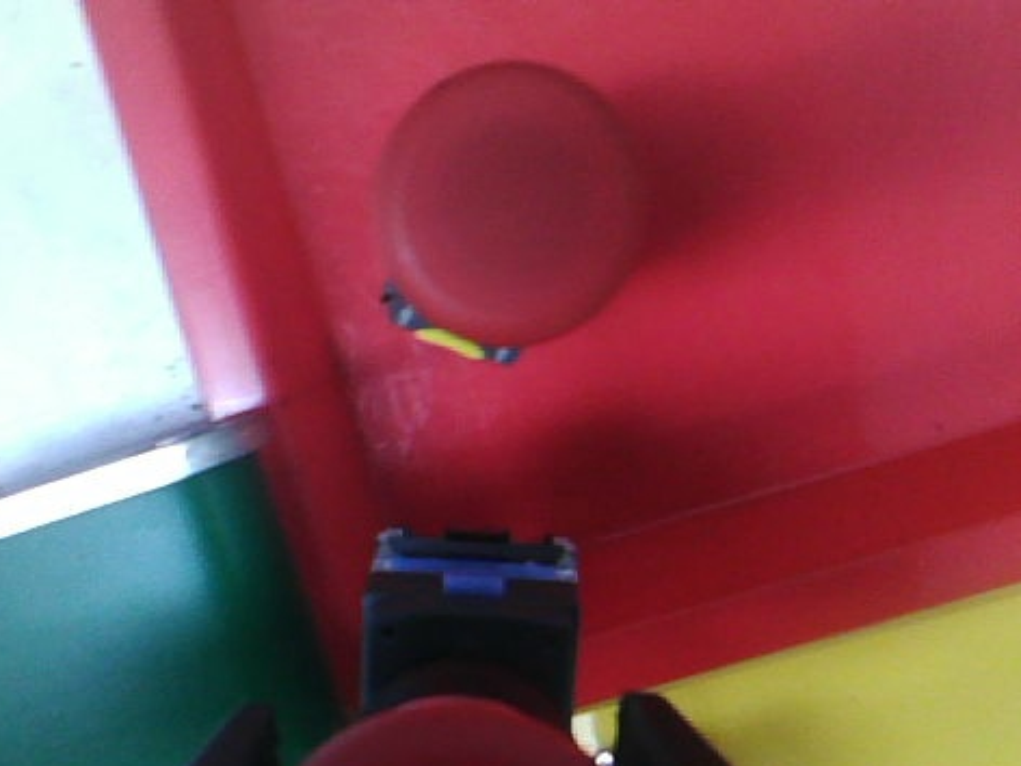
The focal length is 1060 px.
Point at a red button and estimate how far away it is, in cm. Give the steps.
Position in the image: (509, 185)
Edge pixels: (490, 66), (530, 343)
Span in the image = sqrt((530 - 490)^2 + (343 - 66)^2) = 280 px
True span ≈ 3.8 cm
Depth = focal length * true span / span in the image = 1060 * 3.8 / 280 = 14.4 cm
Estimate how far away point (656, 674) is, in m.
0.205
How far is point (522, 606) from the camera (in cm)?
12.3
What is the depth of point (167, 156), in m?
0.188
